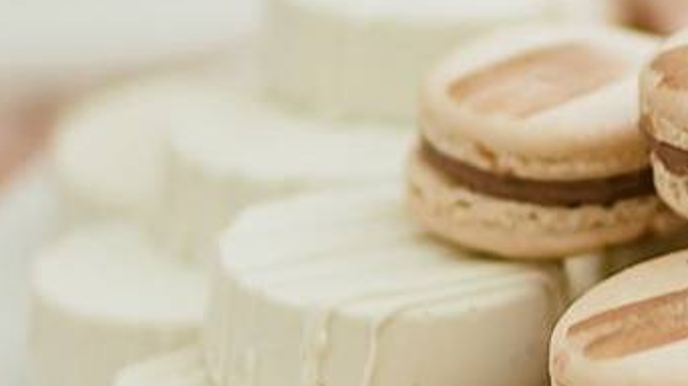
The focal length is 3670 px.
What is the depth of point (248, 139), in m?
0.565
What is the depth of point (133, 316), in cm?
53.8
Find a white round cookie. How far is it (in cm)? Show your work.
Pixel: (371, 314)
Opposite edges: (214, 298), (548, 334)
Size in pixels = √((548 − 214)² + (334 − 298)²) = 336 px
Actual size ≈ 4.6 cm
Distance = focal length × actual size / size in pixels = 3670 × 4.6 / 336 = 50.2 cm
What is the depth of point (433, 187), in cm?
51.4
